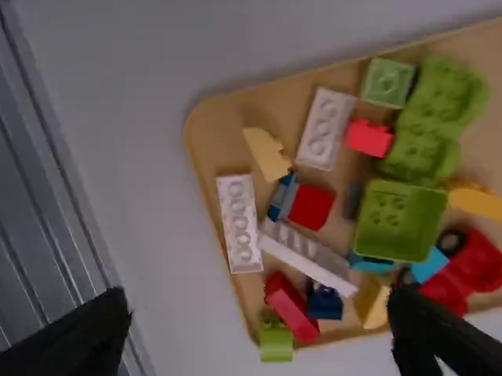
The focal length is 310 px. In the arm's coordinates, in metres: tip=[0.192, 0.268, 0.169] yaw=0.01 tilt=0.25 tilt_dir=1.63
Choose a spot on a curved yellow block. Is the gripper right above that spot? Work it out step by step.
Curved yellow block: pixel (265, 148)
Spot straight below the gripper: (261, 183)
Offset right in the image ~ 0.003 m
Offset up in the image ~ 0.035 m
Image right, in the arm's axes = (cos(yaw), sin(yaw)) = (cos(0.01), sin(0.01)) = (1.000, 0.010)
Image up, in the arm's axes = (-sin(yaw), cos(yaw)) = (-0.010, 1.000)
Move = offset right * image right + offset up * image up = 0.003 * (1.000, 0.010) + 0.035 * (-0.010, 1.000) = (0.003, 0.035) m
Goal = tip + move = (0.192, 0.268) + (0.003, 0.035) = (0.195, 0.303) m
Distance to move = sqrt(0.003**2 + 0.035**2) = 0.035 m
Lined up (within 0.02 m)? 0.035 >= 0.02, so no
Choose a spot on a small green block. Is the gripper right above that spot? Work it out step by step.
Small green block: pixel (276, 337)
Spot straight below the gripper: (261, 183)
Offset right in the image ~ 0.013 m
Offset up in the image ~ -0.152 m
Image right, in the arm's axes = (cos(yaw), sin(yaw)) = (cos(0.01), sin(0.01)) = (1.000, 0.010)
Image up, in the arm's axes = (-sin(yaw), cos(yaw)) = (-0.010, 1.000)
Move = offset right * image right + offset up * image up = 0.013 * (1.000, 0.010) + (-0.152) * (-0.010, 1.000) = (0.015, -0.152) m
Goal = tip + move = (0.192, 0.268) + (0.015, -0.152) = (0.207, 0.116) m
Distance to move = sqrt(0.015**2 + (-0.152)**2) = 0.153 m
Lined up (within 0.02 m)? 0.153 >= 0.02, so no
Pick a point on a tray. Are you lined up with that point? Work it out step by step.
Tray: pixel (274, 106)
Spot straight below the gripper: (261, 183)
Offset right in the image ~ 0.013 m
Offset up in the image ~ 0.071 m
Image right, in the arm's axes = (cos(yaw), sin(yaw)) = (cos(0.01), sin(0.01)) = (1.000, 0.010)
Image up, in the arm's axes = (-sin(yaw), cos(yaw)) = (-0.010, 1.000)
Move = offset right * image right + offset up * image up = 0.013 * (1.000, 0.010) + 0.071 * (-0.010, 1.000) = (0.012, 0.071) m
Goal = tip + move = (0.192, 0.268) + (0.012, 0.071) = (0.204, 0.339) m
Distance to move = sqrt(0.012**2 + 0.071**2) = 0.072 m
Lined up (within 0.02 m)? 0.072 >= 0.02, so no
